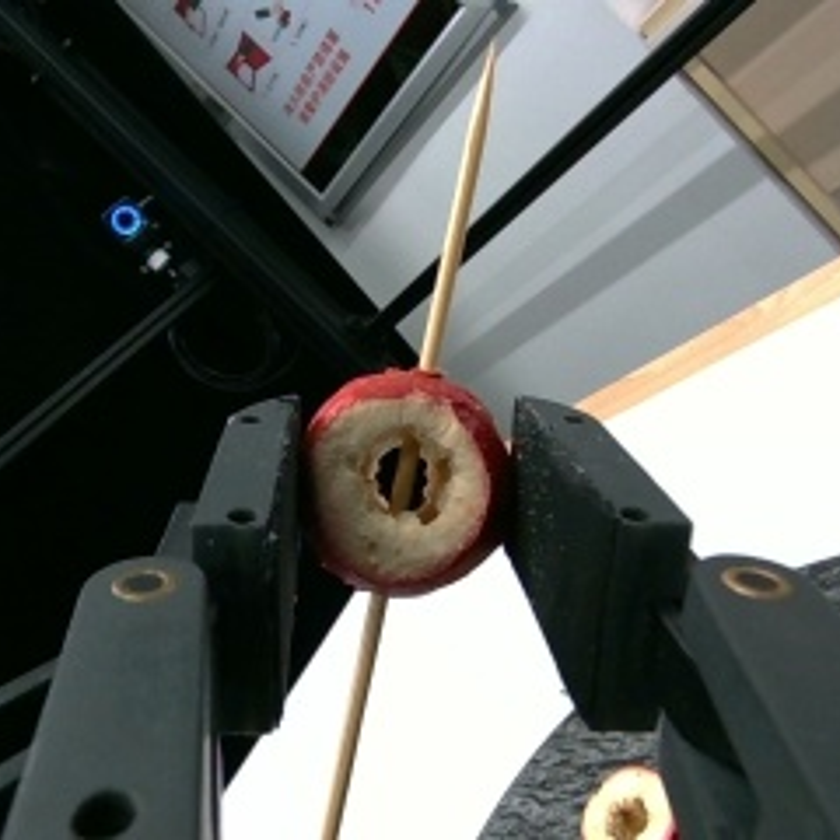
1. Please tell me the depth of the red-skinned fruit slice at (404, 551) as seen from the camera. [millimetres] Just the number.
104
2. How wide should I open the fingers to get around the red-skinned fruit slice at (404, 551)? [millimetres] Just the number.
27
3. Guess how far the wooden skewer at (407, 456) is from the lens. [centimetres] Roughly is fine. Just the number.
11
